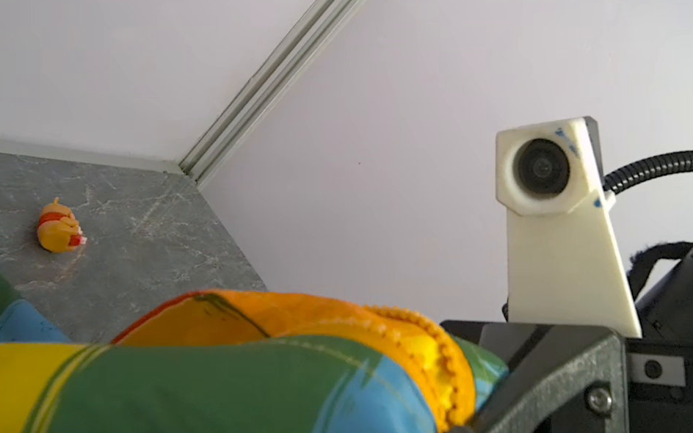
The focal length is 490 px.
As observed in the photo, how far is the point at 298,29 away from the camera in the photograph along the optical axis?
2.394 ft

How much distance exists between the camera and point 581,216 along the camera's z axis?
0.493 ft

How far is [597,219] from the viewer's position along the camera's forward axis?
148mm

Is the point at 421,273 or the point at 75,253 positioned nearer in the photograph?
the point at 75,253

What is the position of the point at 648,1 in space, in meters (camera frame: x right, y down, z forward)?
(0.384, -0.255, 0.561)

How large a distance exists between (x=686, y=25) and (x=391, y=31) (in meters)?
0.386

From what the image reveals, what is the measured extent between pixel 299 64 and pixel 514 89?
317mm

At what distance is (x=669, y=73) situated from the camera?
0.554m

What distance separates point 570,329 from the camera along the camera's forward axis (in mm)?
137

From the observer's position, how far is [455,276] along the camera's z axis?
2.166 ft

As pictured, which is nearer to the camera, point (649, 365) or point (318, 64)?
point (649, 365)

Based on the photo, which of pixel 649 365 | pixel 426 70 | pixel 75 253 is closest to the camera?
pixel 649 365

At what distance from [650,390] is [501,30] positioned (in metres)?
0.588

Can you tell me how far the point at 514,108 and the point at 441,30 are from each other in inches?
5.83

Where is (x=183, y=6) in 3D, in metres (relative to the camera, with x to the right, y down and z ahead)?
(-0.180, -0.225, 0.581)

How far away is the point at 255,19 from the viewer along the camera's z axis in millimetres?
668

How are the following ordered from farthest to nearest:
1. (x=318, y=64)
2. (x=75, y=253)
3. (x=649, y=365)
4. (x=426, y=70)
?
1. (x=318, y=64)
2. (x=426, y=70)
3. (x=75, y=253)
4. (x=649, y=365)

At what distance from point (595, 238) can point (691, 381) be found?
0.152 ft

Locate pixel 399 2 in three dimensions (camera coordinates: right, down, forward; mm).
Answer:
(80, -291, 694)

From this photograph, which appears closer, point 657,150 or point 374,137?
point 657,150

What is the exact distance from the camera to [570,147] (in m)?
0.147

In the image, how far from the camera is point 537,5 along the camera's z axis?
0.617 meters

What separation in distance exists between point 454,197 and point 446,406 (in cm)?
58.0
